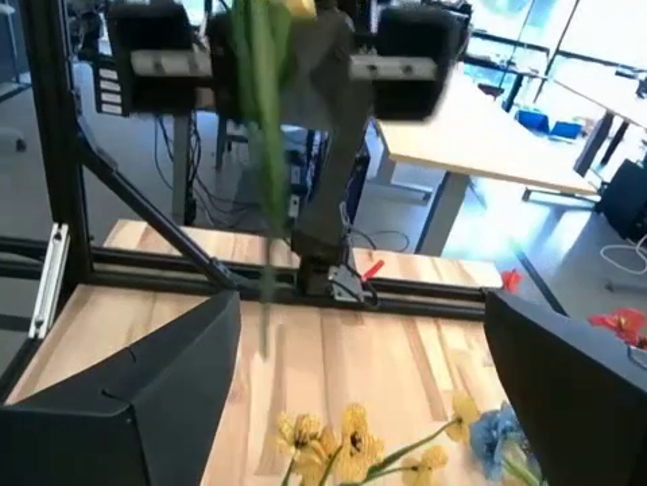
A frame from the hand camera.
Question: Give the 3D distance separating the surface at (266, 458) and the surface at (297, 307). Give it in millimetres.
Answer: 262

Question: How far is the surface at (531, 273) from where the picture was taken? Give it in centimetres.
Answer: 257.7

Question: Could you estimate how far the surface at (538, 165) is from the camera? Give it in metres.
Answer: 1.579

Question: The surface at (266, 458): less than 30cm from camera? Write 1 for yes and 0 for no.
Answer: 0

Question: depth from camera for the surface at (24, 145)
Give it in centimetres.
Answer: 266.1

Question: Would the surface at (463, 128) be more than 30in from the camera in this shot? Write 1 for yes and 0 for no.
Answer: 1

